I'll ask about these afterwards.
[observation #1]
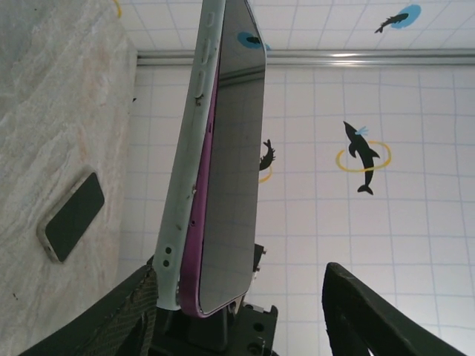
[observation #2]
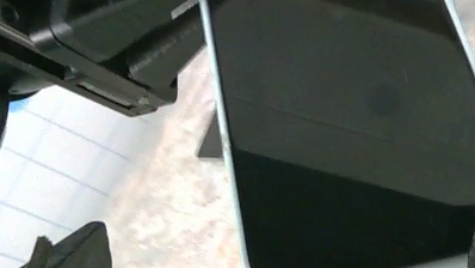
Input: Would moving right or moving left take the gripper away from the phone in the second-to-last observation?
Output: Right
